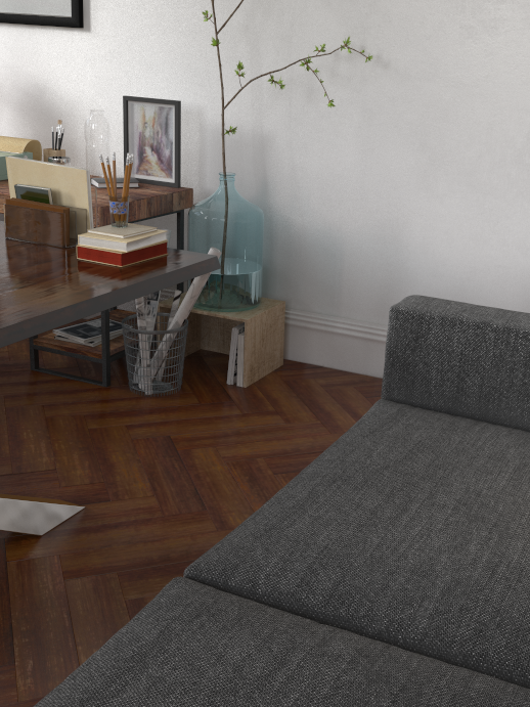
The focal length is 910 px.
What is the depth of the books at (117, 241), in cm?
263.9
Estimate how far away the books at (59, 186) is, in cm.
280.6
